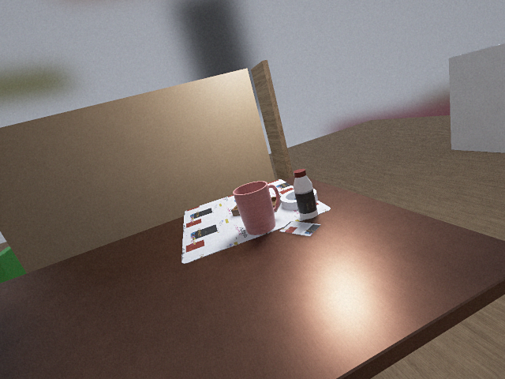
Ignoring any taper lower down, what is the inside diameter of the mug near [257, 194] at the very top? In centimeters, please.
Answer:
8.3
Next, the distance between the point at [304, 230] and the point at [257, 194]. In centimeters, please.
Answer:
13.8
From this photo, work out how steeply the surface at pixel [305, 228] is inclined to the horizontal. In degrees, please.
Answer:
0
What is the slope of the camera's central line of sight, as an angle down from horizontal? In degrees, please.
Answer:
17
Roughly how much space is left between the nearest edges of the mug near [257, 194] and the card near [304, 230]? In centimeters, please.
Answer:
2.4
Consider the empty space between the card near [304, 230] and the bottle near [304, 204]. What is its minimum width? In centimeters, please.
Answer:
1.8
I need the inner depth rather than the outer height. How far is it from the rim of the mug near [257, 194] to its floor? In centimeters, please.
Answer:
11.0
